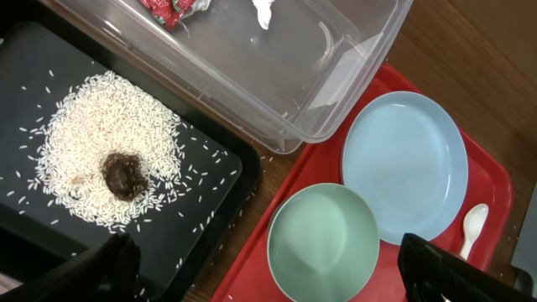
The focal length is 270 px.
In the wrist camera image, the vertical offset of the red tray located at <248, 284> from the gripper's pointing line is 179 millimeters down.
The scene depth at the white spoon located at <476, 216> is 364 millimeters.
The lateral correction needed for the red tray located at <248, 284> is to the left.
